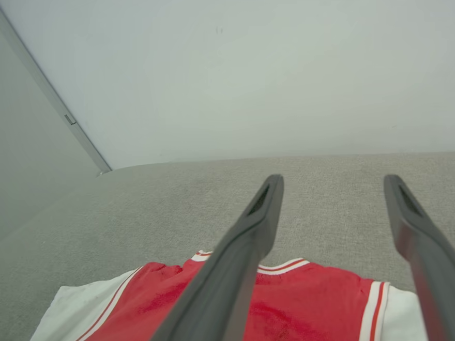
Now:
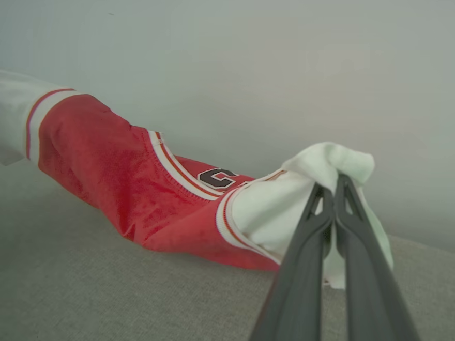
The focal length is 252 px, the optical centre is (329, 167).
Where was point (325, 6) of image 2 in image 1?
[344, 39]
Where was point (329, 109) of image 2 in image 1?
[354, 97]
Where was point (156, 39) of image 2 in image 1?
[246, 81]
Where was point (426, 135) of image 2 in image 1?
[416, 99]
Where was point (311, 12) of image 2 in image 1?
[337, 44]
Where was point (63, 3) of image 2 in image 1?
[185, 71]
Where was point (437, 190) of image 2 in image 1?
[435, 136]
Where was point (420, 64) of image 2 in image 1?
[401, 57]
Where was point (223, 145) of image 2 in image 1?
[287, 144]
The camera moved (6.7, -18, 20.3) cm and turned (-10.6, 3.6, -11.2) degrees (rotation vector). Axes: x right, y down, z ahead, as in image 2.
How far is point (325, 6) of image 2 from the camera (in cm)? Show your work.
In image 1: (344, 39)
Lens distortion: small
Corrected for the turn = (344, 39) rotated by (10.6, -3.6, 11.2) degrees = (361, -21)
Parallax in x = 361 - 325 = 36 px
Pixels from centre = 361 - 329 = 32 px
Depth = (focal length * move right - pixels from centre * move ahead) / parallax = (252 * 6.7 - 32 * 20.3) / 36 = (1688.4 - 649.6) / 36 = 1038.8 / 36 = 28.9 cm
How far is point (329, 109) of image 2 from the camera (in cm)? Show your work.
In image 1: (354, 97)
Lens distortion: small
Corrected for the turn = (354, 97) rotated by (10.6, -3.6, 11.2) degrees = (358, 50)
Parallax in y = 50 - 109 = -59 px
Pixels from centre = 50 - 167 = -117 px
Depth = (focal length * move down - pixels from centre * move ahead) / parallax = (252 * (-18) - (-117) * 20.3) / (-59) = (-4536 - (-2375.1)) / (-59) = -2160.9 / (-59) = 36.6 cm
